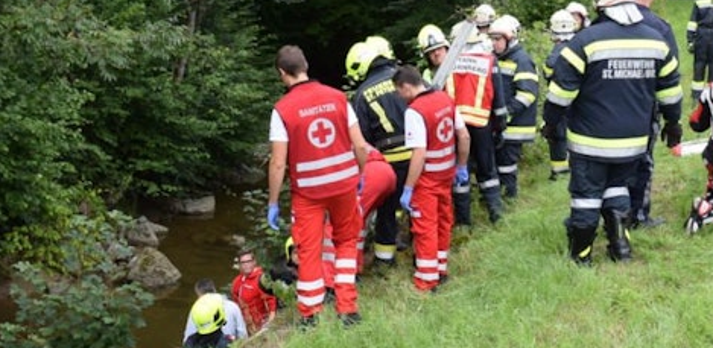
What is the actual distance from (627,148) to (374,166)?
1787 mm

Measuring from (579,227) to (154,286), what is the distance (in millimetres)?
9224

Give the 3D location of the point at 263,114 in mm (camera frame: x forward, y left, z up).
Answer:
(21931, 1962, 1248)

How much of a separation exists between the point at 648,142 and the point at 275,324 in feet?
9.94

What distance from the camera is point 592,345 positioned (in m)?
5.77

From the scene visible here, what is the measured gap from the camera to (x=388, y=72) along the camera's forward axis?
7915mm

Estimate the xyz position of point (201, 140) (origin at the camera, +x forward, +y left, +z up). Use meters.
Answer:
(20.46, 3.07, 0.66)

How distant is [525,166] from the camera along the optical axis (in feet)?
39.7

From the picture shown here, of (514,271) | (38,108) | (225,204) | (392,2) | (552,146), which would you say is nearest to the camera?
(514,271)

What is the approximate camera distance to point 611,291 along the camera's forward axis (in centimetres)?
666

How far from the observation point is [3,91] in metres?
12.7

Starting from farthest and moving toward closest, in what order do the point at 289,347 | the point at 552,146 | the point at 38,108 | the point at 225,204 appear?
the point at 225,204, the point at 38,108, the point at 552,146, the point at 289,347

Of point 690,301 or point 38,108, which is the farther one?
point 38,108

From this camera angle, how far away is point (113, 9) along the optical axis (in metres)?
17.8

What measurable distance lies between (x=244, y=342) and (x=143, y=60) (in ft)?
32.5

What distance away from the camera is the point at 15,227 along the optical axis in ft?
45.7

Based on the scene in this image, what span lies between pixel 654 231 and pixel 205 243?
11.2 m

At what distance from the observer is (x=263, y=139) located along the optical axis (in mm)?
22332

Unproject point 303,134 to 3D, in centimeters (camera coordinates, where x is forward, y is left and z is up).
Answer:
(660, 34, 25)

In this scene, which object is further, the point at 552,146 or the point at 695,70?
the point at 695,70

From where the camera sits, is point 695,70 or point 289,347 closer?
point 289,347

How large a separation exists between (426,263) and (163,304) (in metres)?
7.83

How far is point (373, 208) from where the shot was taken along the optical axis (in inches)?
311
